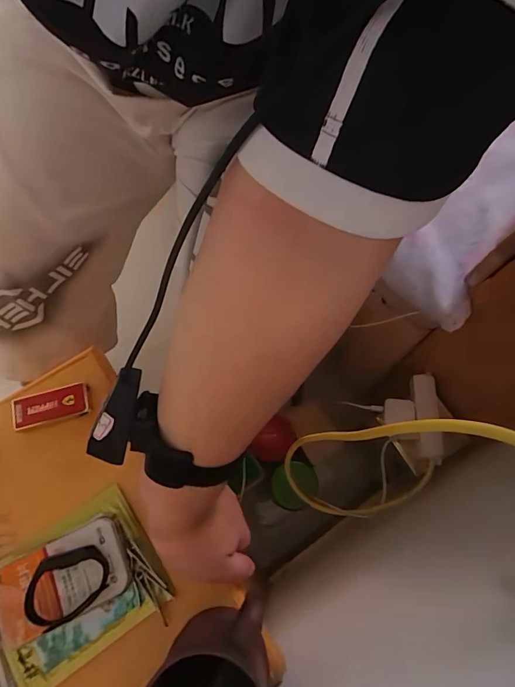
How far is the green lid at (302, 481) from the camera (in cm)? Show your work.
Edges: (294, 460), (294, 511)
Real size ≈ 8.6 cm
Apparent size = 511 - 460 = 51 px
Focal length ≈ 400 px
Depth = focal length · real size / apparent size = 400 · 8.6 / 51 = 67.5 cm
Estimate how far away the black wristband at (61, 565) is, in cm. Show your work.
Edges: (25, 616), (102, 553)
Real size ≈ 8.3 cm
Apparent size = √((102 - 25)² + (616 - 553)²) = 99 px
Depth = focal length · real size / apparent size = 400 · 8.3 / 99 = 33.5 cm
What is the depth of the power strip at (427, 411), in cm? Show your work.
Edges: (423, 374), (434, 463)
Real size ≈ 12.6 cm
Apparent size = √((434 - 423)² + (463 - 374)²) = 90 px
Depth = focal length · real size / apparent size = 400 · 12.6 / 90 = 56.0 cm
